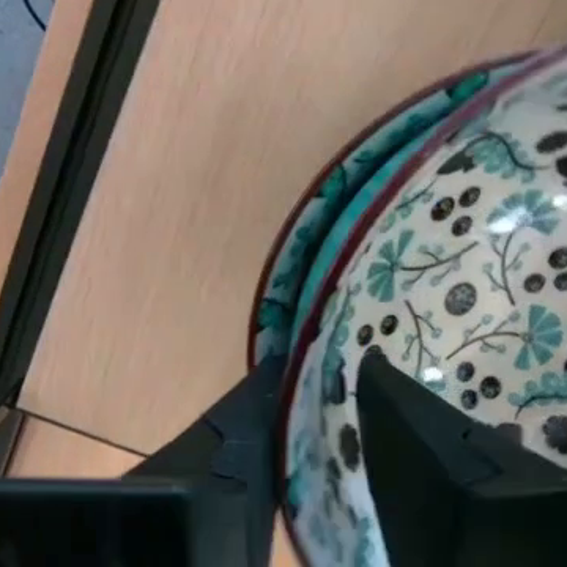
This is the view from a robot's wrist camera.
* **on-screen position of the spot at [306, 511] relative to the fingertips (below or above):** below
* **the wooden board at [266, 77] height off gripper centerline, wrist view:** up: 6.3 centimeters
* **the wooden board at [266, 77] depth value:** 15.2 centimeters
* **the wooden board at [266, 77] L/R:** left
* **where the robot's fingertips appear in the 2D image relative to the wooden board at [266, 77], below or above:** below
